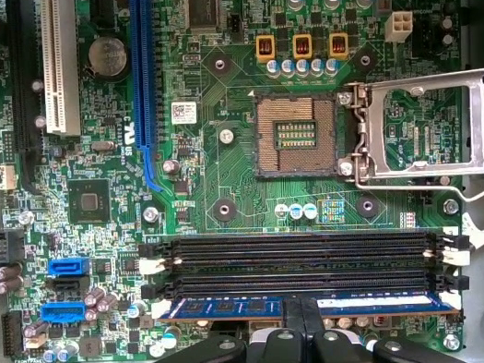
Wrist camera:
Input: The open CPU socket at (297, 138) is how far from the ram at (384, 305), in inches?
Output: The distance separating the ram at (384, 305) and the open CPU socket at (297, 138) is roughly 4 inches.
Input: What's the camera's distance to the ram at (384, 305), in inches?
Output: The distance from the camera to the ram at (384, 305) is 7 inches.
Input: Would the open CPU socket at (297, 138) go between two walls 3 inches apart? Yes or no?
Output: yes
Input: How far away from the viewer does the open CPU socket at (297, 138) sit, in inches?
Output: In this image, the depth of the open CPU socket at (297, 138) is roughly 7 inches.
